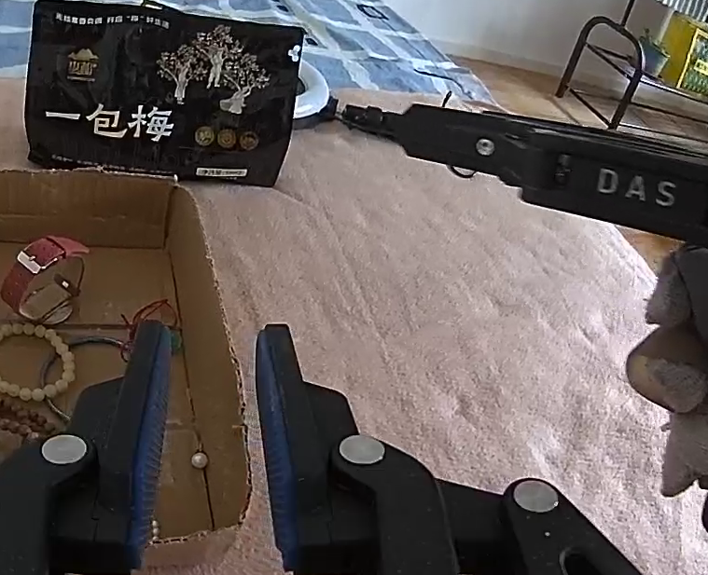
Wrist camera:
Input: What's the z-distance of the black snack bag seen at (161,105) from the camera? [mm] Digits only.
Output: 452
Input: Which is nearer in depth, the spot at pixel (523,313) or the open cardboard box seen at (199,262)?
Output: open cardboard box seen at (199,262)
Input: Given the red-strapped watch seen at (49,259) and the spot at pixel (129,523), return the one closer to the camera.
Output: spot at pixel (129,523)
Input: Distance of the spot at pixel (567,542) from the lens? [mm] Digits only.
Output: 70
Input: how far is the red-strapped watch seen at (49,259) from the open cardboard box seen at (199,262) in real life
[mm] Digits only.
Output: 96
